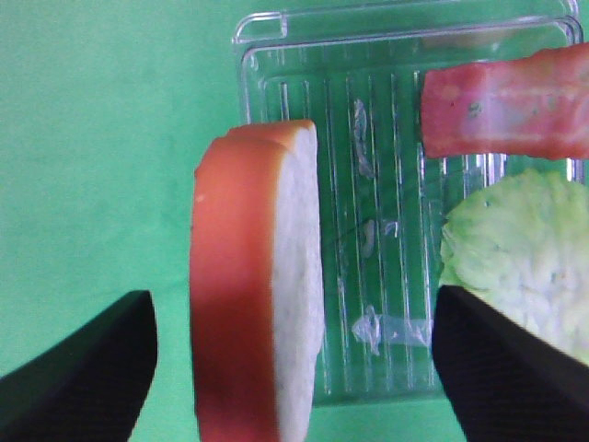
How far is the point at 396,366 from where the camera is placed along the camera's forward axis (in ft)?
0.795

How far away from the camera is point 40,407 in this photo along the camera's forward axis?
0.224ft

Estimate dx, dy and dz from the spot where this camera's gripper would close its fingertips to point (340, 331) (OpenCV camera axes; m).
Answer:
(0.025, 0.037, 0.119)

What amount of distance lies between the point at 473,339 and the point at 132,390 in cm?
7.7

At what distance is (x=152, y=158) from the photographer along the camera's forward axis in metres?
0.229

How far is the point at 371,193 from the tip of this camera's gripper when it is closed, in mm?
122

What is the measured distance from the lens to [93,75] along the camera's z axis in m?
0.224

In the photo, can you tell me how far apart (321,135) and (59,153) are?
0.132m

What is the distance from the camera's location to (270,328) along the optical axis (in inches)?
3.83

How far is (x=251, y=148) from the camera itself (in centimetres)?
10.7

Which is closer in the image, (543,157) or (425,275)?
(543,157)

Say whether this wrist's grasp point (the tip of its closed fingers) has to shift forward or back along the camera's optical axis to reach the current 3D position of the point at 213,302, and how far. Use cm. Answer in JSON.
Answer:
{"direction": "back", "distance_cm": 2.5}

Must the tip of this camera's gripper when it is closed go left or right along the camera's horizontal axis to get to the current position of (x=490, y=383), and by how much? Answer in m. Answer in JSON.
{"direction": "right", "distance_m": 0.040}

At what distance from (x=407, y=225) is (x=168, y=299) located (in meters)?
0.130

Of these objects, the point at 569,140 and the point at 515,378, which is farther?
the point at 569,140

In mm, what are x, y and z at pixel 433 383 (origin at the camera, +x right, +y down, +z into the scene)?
(75, 97, 244)

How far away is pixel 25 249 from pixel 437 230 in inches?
8.33

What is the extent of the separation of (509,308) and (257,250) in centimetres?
17.6

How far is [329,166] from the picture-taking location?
22.9 centimetres

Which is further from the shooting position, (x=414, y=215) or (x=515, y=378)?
(x=414, y=215)

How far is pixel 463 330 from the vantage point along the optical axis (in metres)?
0.103

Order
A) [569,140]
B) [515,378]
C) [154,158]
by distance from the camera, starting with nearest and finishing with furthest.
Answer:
[515,378], [569,140], [154,158]

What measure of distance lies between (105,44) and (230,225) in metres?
0.168

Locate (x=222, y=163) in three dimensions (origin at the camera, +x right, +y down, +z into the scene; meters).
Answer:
(-0.016, -0.009, 0.103)

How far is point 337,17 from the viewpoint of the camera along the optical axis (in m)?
0.220

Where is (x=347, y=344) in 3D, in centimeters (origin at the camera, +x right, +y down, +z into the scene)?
(2.9, 7.6, 24.1)

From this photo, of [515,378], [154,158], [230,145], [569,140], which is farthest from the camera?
[154,158]
